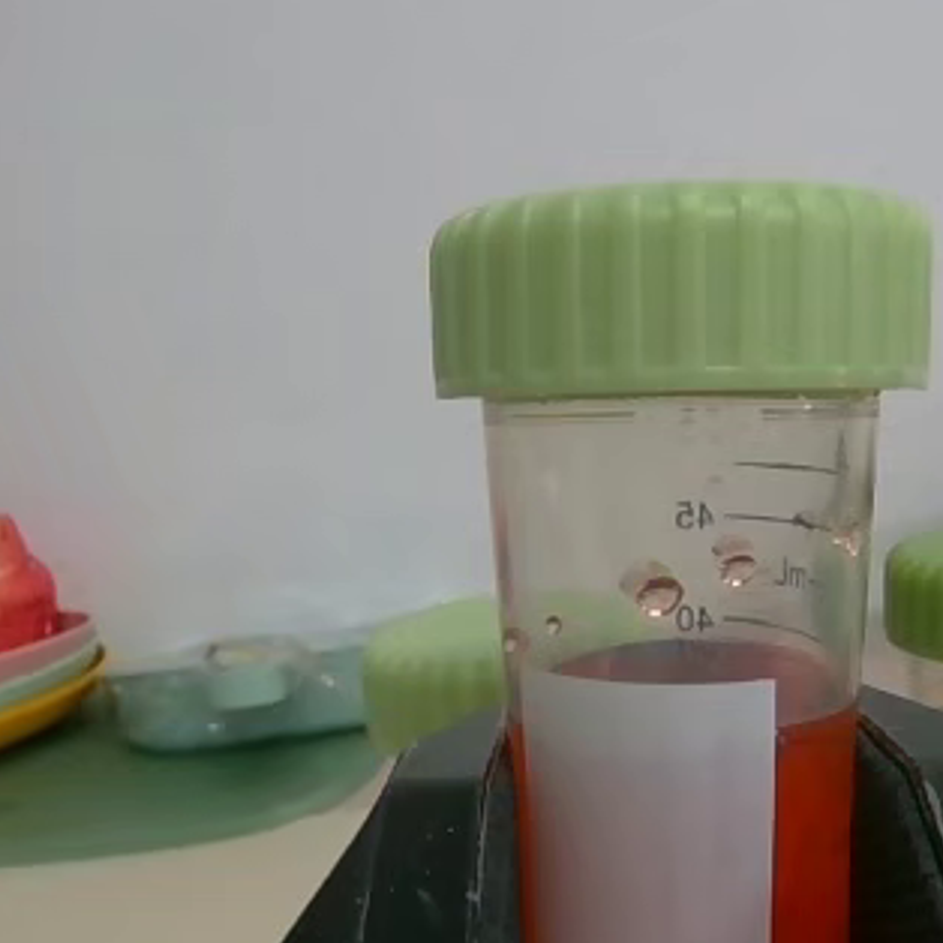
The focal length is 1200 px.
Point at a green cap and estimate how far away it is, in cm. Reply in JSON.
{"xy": [653, 289], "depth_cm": 7.1}
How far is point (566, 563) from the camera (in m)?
0.08
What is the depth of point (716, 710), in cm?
7.8
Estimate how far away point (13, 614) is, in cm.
53.0
